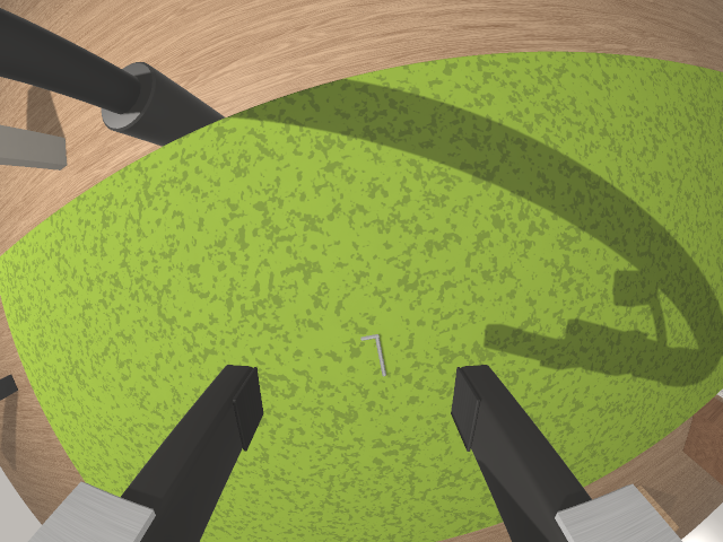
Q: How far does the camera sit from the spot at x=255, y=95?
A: 39.6 in
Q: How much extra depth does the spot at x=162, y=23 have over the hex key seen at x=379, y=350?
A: 24.0 in
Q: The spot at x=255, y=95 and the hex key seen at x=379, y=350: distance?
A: 41.6 in
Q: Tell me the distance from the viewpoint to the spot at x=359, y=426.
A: 13.7 in
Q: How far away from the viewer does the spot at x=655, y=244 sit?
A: 12.3 in
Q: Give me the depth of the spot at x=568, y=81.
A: 11.2 in
